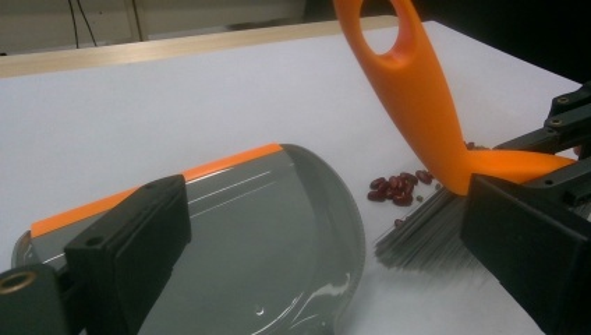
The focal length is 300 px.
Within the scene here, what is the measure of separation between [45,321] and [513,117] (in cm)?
46.0

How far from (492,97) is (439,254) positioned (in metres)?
0.31

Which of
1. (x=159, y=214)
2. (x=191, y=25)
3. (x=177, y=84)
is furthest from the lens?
(x=191, y=25)

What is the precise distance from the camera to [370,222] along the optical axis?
0.22 m

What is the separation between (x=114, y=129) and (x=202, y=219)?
125 millimetres

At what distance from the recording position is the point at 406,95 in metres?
0.12

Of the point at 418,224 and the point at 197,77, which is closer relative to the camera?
the point at 418,224

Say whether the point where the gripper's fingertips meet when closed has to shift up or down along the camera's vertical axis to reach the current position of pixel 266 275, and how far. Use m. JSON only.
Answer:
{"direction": "down", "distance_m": 0.057}

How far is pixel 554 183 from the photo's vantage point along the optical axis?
0.14 metres

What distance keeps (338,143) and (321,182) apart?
0.07 m

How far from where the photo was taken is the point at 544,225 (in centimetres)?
6.5

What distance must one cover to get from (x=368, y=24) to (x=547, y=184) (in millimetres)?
550

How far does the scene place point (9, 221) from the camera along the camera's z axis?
0.594 feet

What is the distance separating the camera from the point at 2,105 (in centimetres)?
25.3

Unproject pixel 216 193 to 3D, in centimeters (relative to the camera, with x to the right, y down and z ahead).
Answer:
(-5.6, 1.8, 21.3)

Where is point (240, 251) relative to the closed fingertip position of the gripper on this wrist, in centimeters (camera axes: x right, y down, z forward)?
(-4.4, 4.5, 7.4)

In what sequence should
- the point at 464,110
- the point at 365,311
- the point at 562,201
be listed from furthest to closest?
the point at 464,110, the point at 365,311, the point at 562,201

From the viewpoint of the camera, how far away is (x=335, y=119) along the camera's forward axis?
1.026ft

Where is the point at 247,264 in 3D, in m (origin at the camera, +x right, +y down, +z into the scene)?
(-0.029, 0.058, 0.182)

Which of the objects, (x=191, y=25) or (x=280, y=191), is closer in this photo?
(x=280, y=191)

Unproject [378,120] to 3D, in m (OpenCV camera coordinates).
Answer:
(0.088, -0.050, 0.323)

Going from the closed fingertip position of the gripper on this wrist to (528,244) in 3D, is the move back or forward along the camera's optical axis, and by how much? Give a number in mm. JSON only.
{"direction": "back", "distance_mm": 45}

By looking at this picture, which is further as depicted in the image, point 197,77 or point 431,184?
point 197,77

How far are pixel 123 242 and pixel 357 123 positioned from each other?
27.8cm

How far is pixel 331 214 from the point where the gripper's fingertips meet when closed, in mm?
99

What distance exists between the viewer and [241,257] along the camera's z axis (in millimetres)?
185

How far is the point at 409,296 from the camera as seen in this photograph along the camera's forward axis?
0.604 feet
